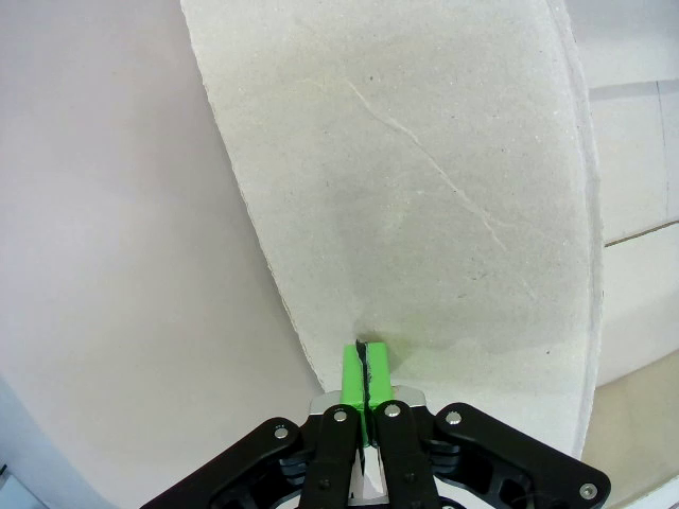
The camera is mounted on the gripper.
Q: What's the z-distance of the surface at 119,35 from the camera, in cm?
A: Somewhere near 16.4 centimetres.
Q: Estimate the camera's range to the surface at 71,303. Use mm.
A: It's 233 millimetres away.
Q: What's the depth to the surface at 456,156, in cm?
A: The surface at 456,156 sits about 10.7 centimetres away.
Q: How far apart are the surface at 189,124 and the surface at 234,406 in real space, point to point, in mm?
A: Roughly 192 millimetres.
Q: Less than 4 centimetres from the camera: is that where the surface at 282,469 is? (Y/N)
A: N
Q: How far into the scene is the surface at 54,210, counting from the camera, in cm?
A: It's roughly 20.5 centimetres from the lens.
